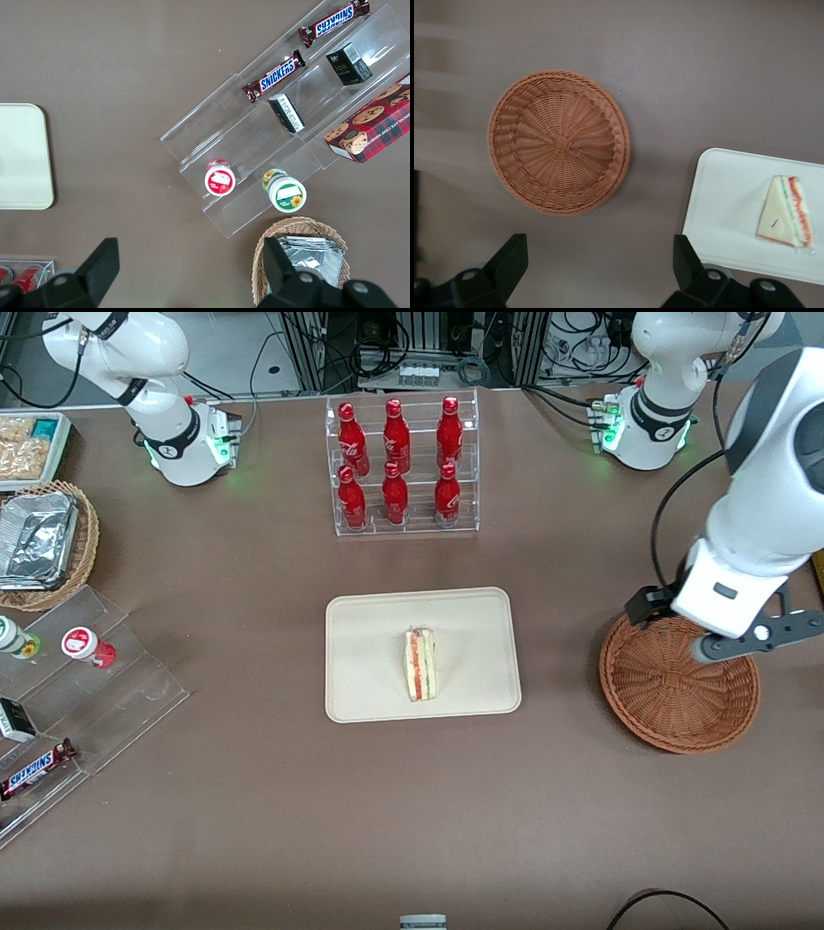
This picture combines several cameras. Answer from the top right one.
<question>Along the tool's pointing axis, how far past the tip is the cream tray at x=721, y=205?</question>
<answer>36.3cm</answer>
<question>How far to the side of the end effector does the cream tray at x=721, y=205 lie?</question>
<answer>23.4cm to the right</answer>
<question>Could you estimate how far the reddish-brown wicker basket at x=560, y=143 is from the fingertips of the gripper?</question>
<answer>39.9cm</answer>
